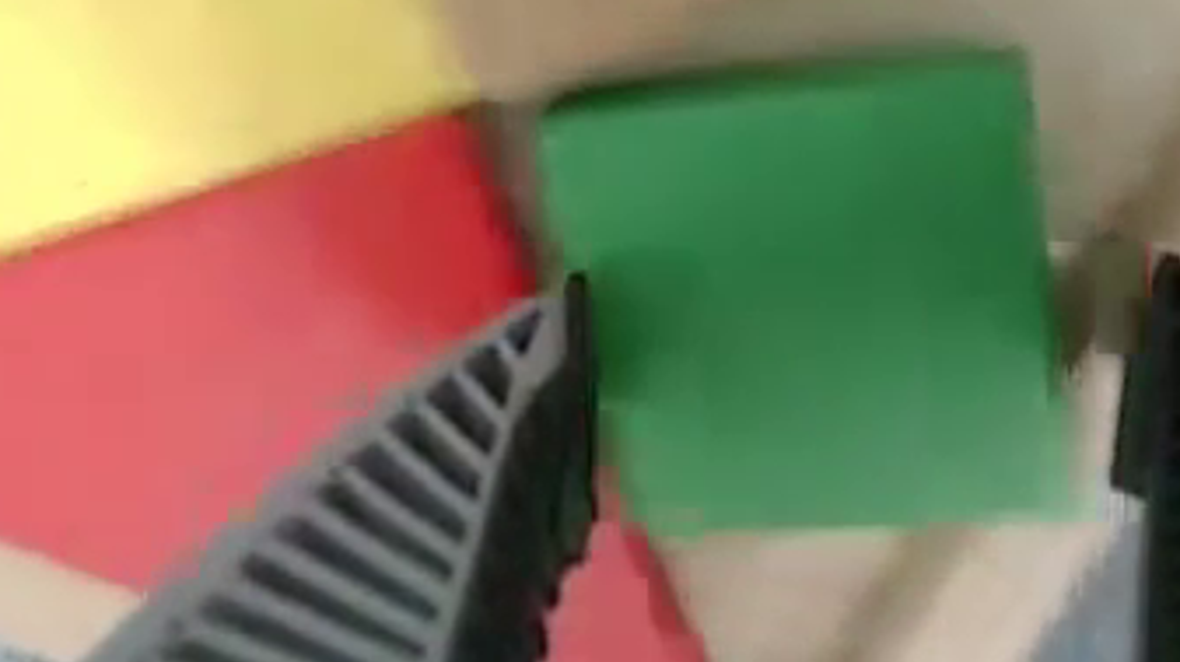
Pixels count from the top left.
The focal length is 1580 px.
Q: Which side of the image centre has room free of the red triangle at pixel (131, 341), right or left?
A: right
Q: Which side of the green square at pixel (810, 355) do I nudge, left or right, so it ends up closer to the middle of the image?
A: right
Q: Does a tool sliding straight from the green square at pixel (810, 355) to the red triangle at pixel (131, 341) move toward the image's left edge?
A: yes
